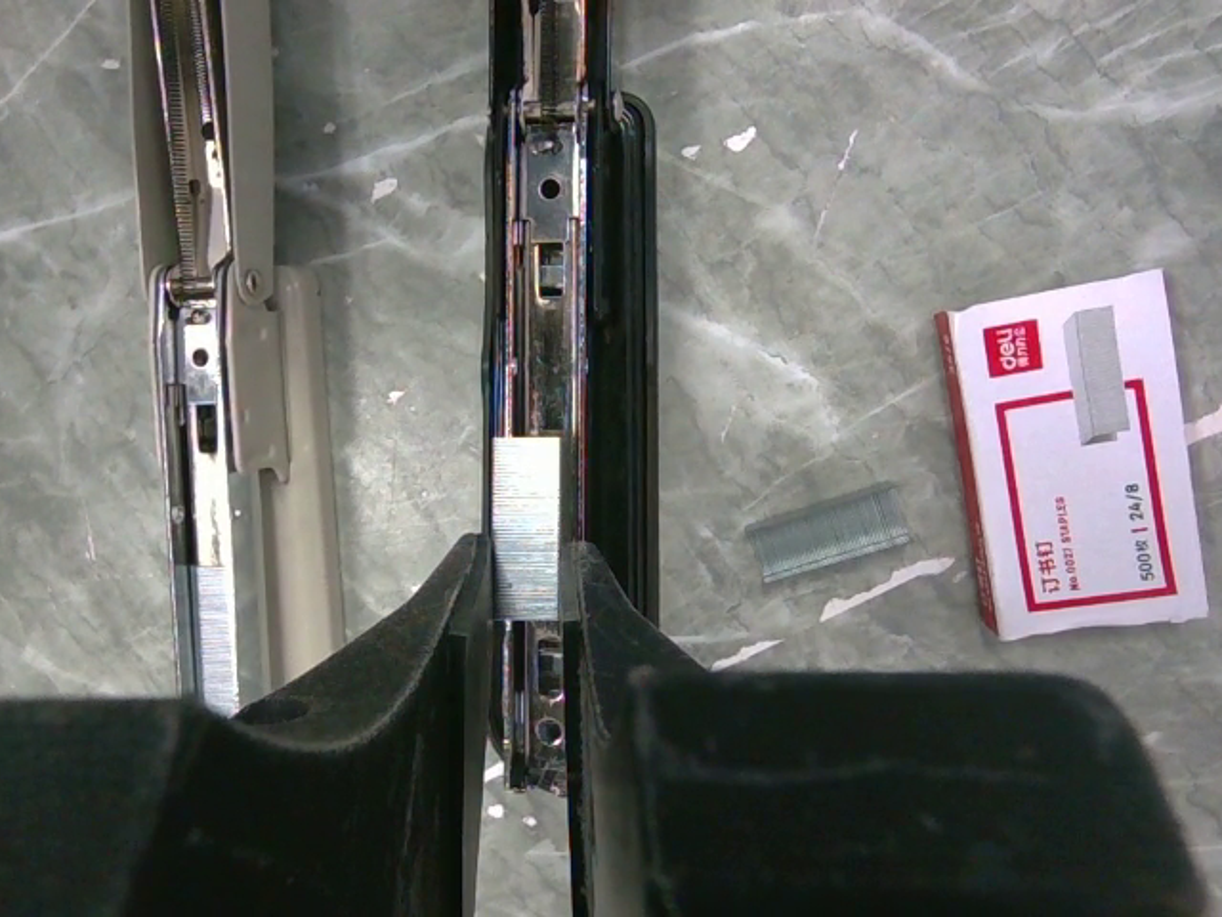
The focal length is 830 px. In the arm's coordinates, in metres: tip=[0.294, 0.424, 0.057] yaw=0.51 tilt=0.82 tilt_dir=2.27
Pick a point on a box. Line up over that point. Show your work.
Box: pixel (1058, 358)
Going straight down, the gripper lands at: (533, 558)
Gap right in the picture ≈ 0.097 m
Gap up in the picture ≈ 0.036 m
Picture right, in the arm's axes = (cos(yaw), sin(yaw)) = (cos(0.51), sin(0.51)) = (0.873, 0.488)
Picture up, in the arm's axes = (-sin(yaw), cos(yaw)) = (-0.488, 0.873)
Move = gap right · picture right + gap up · picture up = 0.097 · (0.873, 0.488) + 0.036 · (-0.488, 0.873) = (0.067, 0.079) m
New position = tip + move = (0.294, 0.424) + (0.067, 0.079) = (0.361, 0.503) m
Distance to move = √(0.067² + 0.079²) = 0.104 m
Lined up before the move (within 0.02 m)? 0.104 ≥ 0.02, so no
